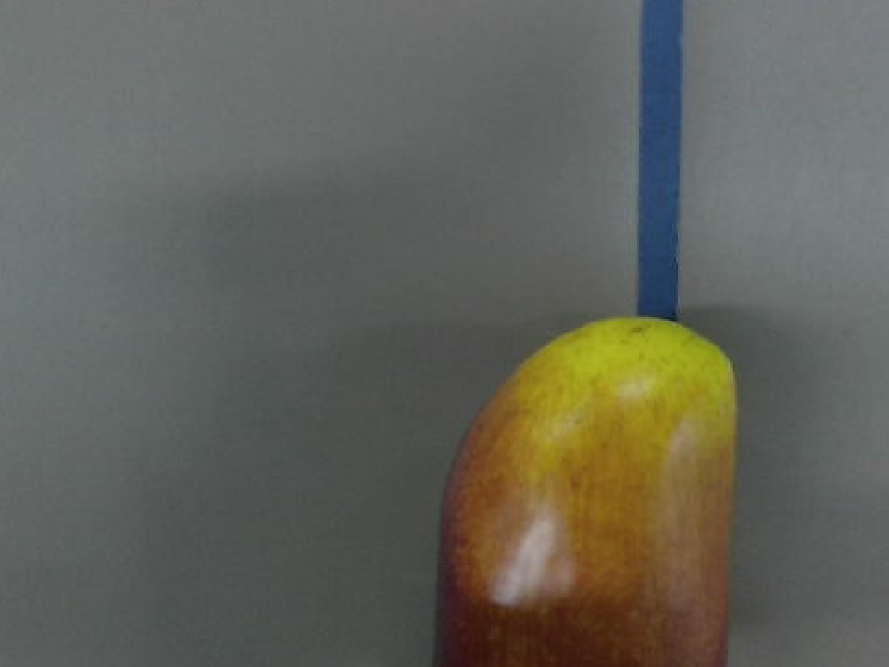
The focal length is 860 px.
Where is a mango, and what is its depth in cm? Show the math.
Location: (584, 527)
Edges: (438, 569), (727, 582)
Size in pixels = sqrt((727 - 438)^2 + (582 - 569)^2) = 289 px
Physical size ≈ 5.9 cm
Depth = focal length * physical size / size in pixels = 860 * 5.9 / 289 = 17.6 cm
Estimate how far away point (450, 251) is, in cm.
20.3
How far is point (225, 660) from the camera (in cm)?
22.1
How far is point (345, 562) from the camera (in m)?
0.216
